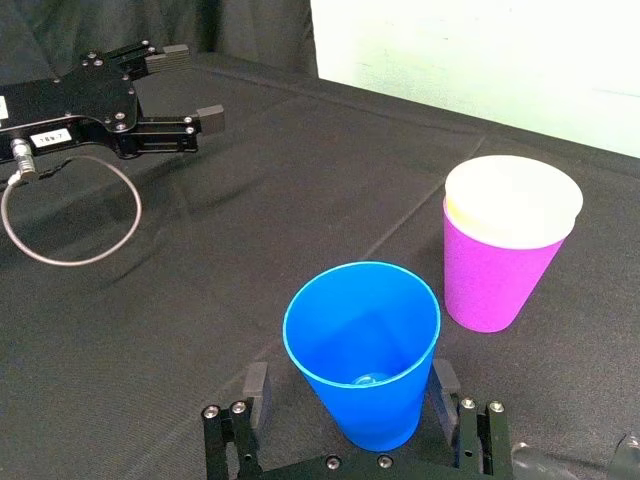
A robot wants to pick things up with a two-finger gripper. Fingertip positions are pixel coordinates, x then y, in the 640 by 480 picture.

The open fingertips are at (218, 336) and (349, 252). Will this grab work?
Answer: No

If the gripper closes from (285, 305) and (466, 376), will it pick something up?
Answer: Yes

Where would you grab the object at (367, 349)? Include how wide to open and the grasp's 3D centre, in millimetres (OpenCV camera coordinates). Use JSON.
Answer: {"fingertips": [[269, 349], [457, 345]], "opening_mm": 85, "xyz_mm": [17, 46, 177]}

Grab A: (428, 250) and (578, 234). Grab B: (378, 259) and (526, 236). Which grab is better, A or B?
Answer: A

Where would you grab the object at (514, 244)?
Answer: [[422, 217], [585, 254]]

